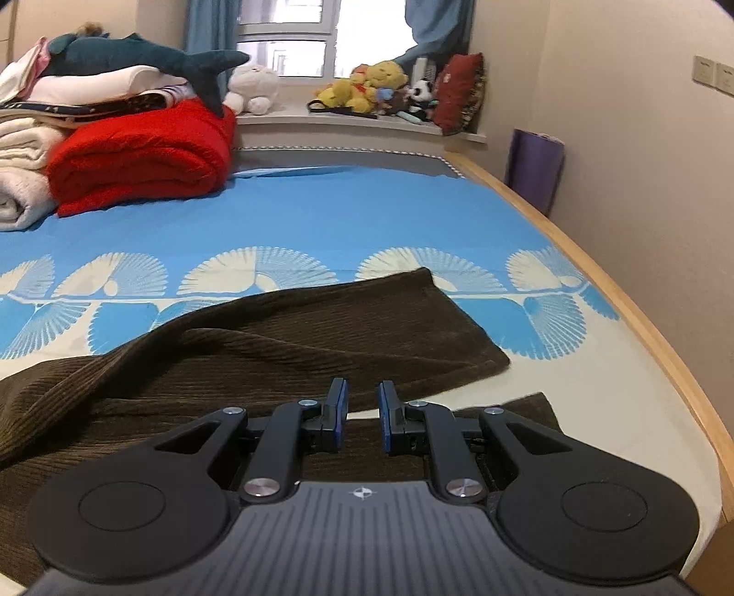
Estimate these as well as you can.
Input: The red blanket at x=142, y=156 — depth? Reply in plain English.
Output: I'd estimate 675 mm.
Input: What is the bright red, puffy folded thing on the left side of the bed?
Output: It looks like a thick folded quilt or blanket.
Input: Tell me the distance between the camera and the plush shark at x=138, y=55. Reply in plain English.
Output: It's about 656 mm away.
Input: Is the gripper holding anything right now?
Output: No, its jaws are apart with nothing held between them.
Input: Relative to the camera, is the blue fan-print sheet at x=321, y=216 farther off than the soft toys at x=367, y=87?
Output: no
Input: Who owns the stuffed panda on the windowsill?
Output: The photo can't show who owns it, so I can't tell.
